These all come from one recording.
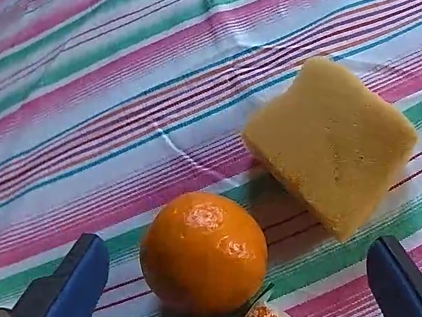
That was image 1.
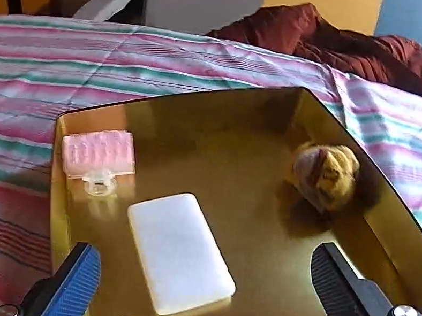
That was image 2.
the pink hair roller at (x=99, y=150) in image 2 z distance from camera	29.3 centimetres.
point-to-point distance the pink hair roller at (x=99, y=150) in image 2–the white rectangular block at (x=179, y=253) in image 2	12.4 centimetres.
